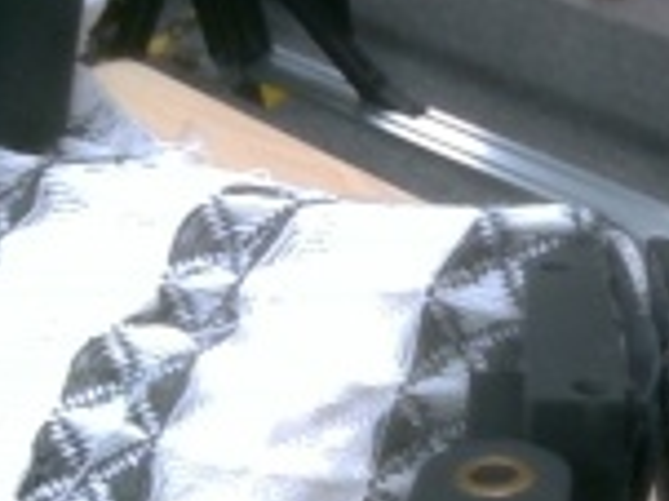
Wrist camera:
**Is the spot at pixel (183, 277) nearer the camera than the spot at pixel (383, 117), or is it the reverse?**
the spot at pixel (183, 277)

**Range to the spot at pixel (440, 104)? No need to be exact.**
1596 millimetres

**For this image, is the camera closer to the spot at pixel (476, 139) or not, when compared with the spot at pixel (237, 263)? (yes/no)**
no

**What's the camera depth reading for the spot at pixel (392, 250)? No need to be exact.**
105 millimetres

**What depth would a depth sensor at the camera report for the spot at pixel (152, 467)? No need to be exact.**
103 millimetres

